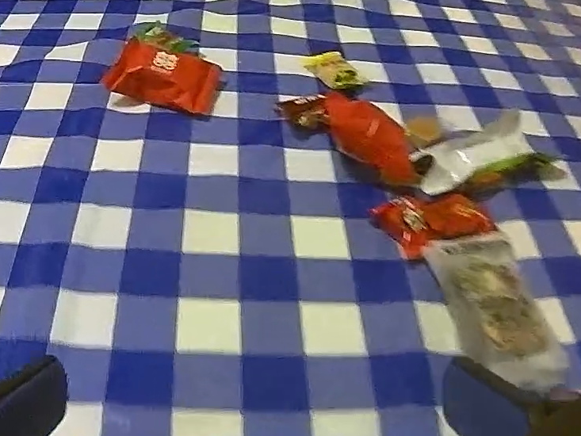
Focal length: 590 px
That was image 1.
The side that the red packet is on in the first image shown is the left.
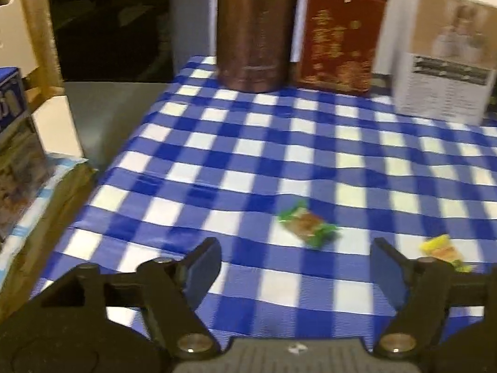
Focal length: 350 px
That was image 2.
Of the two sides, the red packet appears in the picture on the right.
